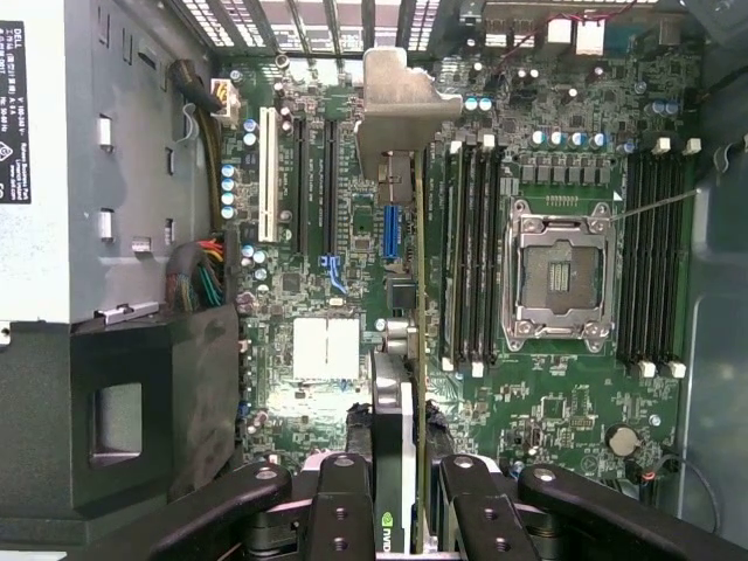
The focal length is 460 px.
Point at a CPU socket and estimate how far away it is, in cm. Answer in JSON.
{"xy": [559, 257], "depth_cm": 31.1}
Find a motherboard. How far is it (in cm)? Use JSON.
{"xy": [556, 291], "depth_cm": 31.2}
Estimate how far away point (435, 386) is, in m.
0.319
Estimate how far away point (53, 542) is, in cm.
18.3
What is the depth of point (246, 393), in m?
0.319
